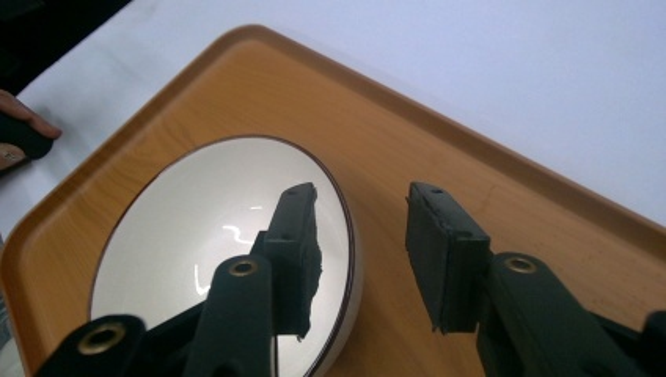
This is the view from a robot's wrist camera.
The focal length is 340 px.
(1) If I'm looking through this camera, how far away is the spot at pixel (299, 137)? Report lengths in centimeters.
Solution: 22.8 cm
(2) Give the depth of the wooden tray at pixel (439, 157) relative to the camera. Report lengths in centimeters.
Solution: 19.2 cm
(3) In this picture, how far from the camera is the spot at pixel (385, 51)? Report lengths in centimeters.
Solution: 24.5 cm
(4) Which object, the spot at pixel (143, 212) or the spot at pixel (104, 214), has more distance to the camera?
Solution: The spot at pixel (104, 214)
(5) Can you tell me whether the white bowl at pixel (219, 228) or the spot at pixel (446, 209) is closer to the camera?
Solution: The spot at pixel (446, 209)
